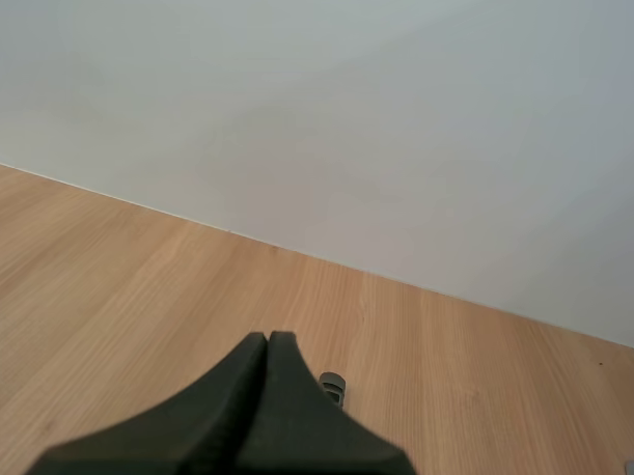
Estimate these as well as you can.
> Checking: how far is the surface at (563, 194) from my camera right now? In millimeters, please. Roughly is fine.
472
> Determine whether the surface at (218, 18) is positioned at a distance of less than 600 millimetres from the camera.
Yep.
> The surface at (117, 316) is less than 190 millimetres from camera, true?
Nope.
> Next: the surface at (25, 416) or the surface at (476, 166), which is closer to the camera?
surface at (25, 416)
